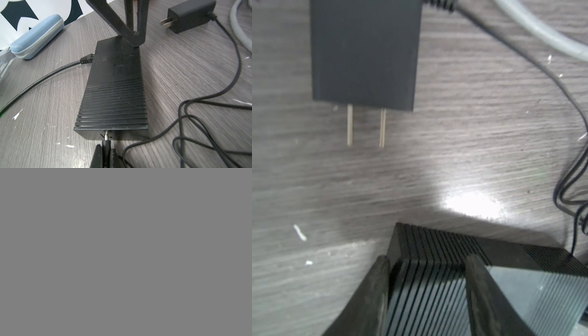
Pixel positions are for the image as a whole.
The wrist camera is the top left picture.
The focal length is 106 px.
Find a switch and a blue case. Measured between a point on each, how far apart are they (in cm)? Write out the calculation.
Switch: pixel (113, 90), depth: about 10.9 cm
Blue case: pixel (36, 36), depth: about 29.3 cm
Gap in the image plane: about 25.3 cm
Depth gap = 29.3 - 10.9 = 18.4 cm
Straight-line distance = sqrt(gap in the image plane^2 + depth gap^2) = sqrt(25.3^2 + 18.4^2) = 31.3 cm
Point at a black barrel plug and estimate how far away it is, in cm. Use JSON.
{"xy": [106, 143], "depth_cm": 9.1}
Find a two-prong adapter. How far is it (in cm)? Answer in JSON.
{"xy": [189, 15], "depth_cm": 15.0}
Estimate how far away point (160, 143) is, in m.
0.094
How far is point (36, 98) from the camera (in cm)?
18.7
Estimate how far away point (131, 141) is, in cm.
10.2
